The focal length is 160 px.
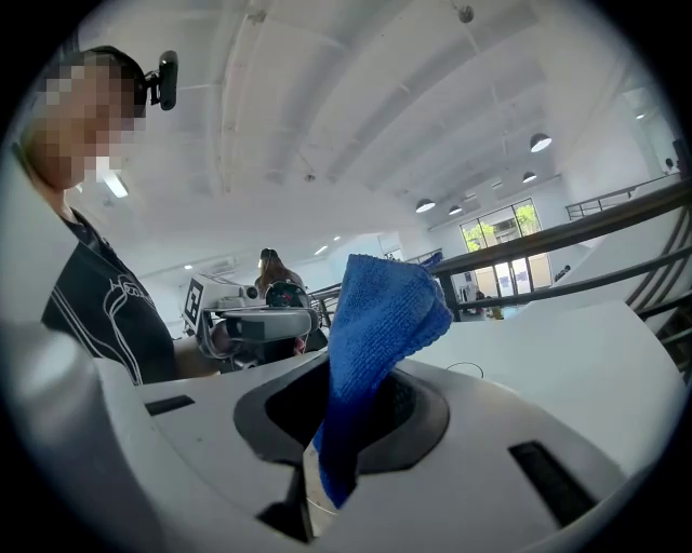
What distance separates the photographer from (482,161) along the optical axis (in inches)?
143.65

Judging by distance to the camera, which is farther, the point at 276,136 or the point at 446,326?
the point at 276,136

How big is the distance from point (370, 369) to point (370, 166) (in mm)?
4703

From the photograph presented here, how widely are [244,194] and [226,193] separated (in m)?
0.383

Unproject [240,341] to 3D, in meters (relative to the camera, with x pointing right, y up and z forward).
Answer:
(-0.124, -0.078, 0.164)

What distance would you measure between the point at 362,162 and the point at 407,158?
1.245 m

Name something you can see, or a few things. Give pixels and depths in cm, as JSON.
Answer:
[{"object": "cloth", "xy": [373, 325], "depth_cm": 7.8}]

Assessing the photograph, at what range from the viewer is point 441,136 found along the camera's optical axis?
2957mm

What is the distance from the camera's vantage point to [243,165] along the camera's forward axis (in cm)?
232.9

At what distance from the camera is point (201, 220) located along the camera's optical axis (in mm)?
2505

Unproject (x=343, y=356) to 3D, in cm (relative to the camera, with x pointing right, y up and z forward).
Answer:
(-0.2, -4.3, 8.0)

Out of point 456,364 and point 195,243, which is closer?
point 456,364

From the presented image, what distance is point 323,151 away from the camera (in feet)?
9.591

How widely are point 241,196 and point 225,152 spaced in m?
1.079

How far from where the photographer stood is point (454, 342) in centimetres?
49.6

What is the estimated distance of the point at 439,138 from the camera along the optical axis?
3021mm

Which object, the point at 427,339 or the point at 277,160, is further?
the point at 277,160

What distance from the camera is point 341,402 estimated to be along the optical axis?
0.072 metres
